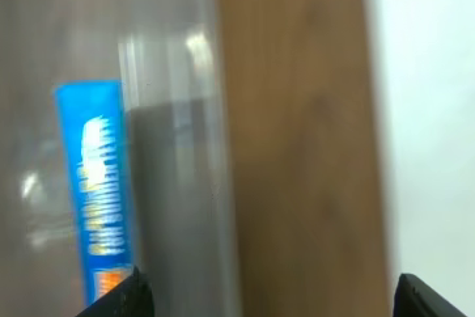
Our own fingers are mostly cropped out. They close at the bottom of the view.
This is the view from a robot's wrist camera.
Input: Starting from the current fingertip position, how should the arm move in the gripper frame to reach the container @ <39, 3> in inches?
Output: Left by 5.9 inches / up by 1.8 inches / forward by 8.3 inches
